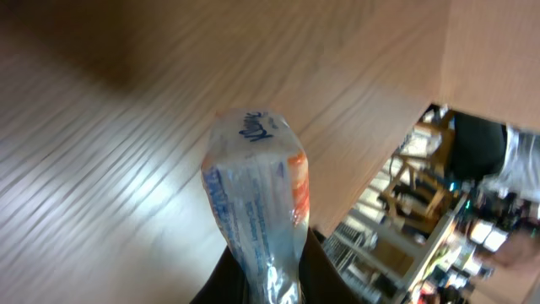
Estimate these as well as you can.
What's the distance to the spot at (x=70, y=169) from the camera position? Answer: ~13.4 centimeters
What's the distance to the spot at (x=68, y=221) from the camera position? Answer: ~14.3 centimeters
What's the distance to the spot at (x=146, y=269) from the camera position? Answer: ~19.0 centimeters
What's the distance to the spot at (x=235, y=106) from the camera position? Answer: ~18.9 centimeters
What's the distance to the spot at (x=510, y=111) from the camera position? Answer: ~39.5 centimeters
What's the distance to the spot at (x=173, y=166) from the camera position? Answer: ~17.4 centimeters
